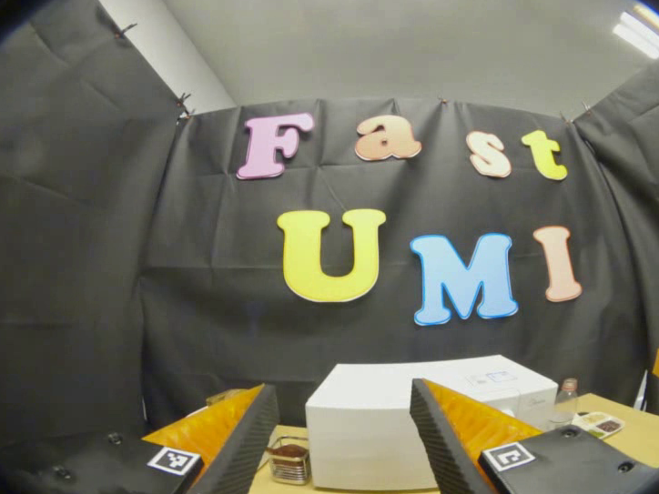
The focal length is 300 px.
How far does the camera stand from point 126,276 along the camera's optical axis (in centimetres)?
79.4

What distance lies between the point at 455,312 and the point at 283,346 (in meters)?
0.555

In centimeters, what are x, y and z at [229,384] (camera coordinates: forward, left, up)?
(79.9, 32.6, -49.7)

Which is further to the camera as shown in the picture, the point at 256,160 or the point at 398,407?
the point at 256,160

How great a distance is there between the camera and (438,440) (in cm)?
8.1

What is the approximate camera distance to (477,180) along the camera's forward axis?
3.305ft

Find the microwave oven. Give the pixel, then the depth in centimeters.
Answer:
(387, 441), 36.2 centimeters

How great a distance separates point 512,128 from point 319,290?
1275mm

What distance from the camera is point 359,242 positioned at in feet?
3.100

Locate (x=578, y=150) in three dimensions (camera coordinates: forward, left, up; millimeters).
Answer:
(1024, -1300, 598)

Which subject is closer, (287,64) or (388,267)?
(388,267)

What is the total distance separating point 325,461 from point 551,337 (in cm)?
85.1

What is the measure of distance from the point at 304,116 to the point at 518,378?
4.309 ft

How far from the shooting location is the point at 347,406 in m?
0.391

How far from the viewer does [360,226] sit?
96.7 cm

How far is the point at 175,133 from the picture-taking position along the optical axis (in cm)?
109.9

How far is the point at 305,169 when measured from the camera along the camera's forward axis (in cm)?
107.9

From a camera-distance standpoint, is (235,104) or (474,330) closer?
(474,330)
